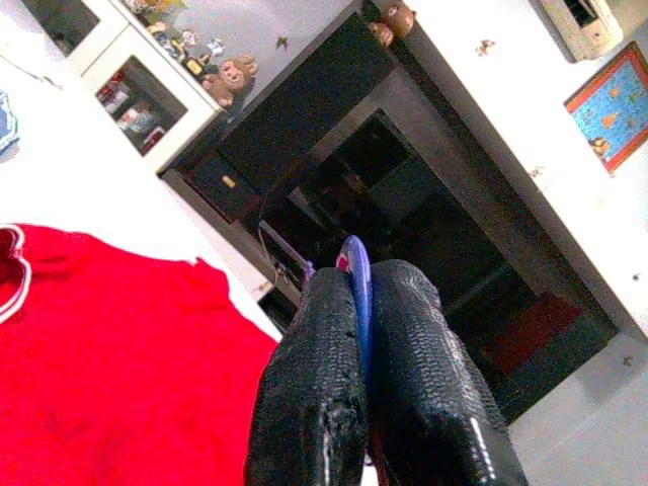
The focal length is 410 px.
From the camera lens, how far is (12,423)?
21.2cm

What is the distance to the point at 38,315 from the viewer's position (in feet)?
0.947

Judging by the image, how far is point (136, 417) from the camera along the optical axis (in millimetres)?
279

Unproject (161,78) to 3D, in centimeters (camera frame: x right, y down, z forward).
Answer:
(-52.3, -50.9, 129.7)

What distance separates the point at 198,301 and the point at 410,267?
50.7cm

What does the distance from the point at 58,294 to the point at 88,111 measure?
1.990ft

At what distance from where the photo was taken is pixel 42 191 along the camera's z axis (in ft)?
1.452

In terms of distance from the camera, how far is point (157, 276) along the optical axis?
1.619 feet

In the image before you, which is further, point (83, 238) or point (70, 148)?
point (70, 148)

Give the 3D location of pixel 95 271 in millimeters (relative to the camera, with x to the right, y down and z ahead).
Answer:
(-220, 32, 389)

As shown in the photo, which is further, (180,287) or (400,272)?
(180,287)

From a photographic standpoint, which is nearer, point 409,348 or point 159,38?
point 409,348

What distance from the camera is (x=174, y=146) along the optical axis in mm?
1339

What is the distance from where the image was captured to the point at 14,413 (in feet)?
0.711

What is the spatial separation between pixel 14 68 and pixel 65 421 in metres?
0.678

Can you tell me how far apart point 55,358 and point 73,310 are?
0.064 m

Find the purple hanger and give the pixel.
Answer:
(356, 271)

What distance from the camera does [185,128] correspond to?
133.2 cm
